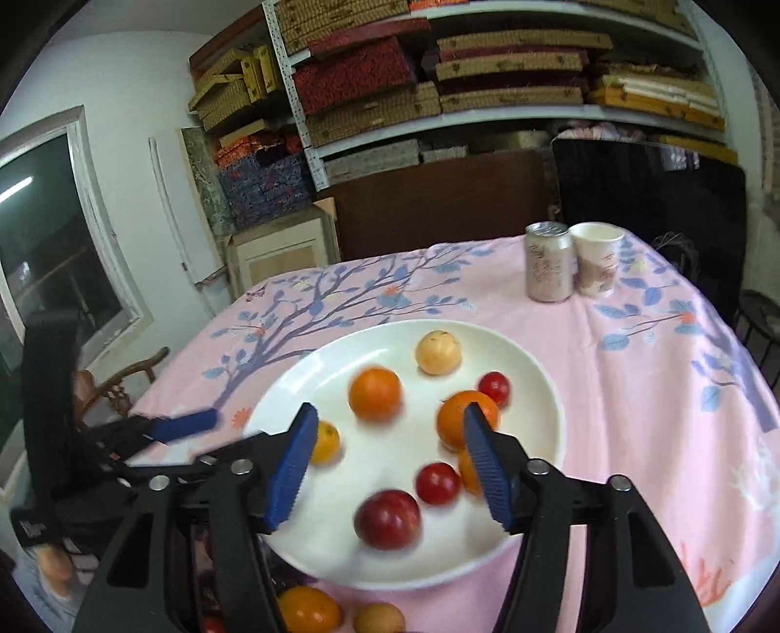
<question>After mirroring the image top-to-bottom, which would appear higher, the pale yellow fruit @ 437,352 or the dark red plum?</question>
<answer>the dark red plum</answer>
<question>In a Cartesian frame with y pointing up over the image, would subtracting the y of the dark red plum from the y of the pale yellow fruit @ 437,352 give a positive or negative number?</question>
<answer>positive</answer>
